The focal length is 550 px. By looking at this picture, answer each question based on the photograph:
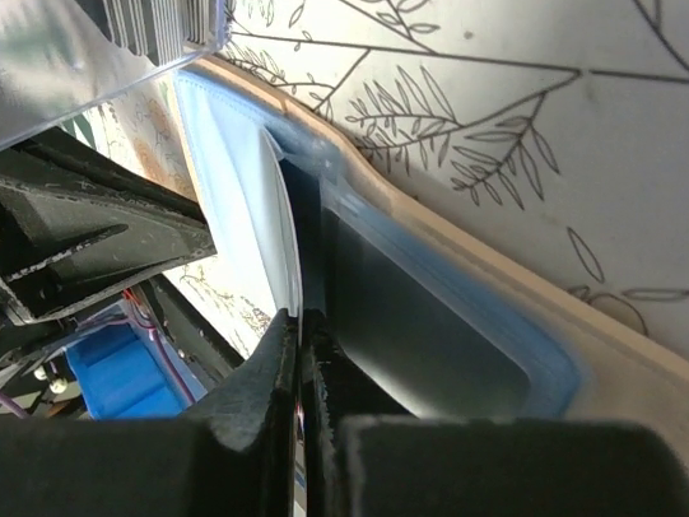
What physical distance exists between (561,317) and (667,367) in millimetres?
16

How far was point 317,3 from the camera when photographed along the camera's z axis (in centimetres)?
10.3

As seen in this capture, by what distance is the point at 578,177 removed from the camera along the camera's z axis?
7.9cm

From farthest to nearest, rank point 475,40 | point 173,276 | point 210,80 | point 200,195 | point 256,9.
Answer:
point 173,276 > point 200,195 > point 210,80 > point 256,9 > point 475,40

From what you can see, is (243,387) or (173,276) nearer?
(243,387)

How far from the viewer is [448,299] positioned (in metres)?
0.11

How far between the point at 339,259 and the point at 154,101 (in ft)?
0.40

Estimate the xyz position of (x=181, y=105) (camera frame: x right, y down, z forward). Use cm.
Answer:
(-5.1, -4.8, 16.7)

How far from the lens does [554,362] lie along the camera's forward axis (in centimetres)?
9.6

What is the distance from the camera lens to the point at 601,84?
7.0 cm

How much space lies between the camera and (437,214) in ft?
0.35

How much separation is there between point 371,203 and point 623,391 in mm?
57

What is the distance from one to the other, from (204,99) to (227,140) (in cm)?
1.3

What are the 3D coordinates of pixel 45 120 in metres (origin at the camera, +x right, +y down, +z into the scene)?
(-0.067, -0.031, 0.118)

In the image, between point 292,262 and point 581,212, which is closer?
point 581,212

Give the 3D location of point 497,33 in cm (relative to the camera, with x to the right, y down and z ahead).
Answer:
(2.1, -3.1, 7.7)

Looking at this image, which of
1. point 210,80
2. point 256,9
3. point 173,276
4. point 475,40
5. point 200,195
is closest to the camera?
point 475,40

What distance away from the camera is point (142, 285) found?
1.518 feet

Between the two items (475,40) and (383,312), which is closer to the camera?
(475,40)

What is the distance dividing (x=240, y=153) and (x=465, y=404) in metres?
0.09

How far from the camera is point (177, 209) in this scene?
206mm

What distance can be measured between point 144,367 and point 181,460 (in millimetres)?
886

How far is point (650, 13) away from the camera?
0.201ft
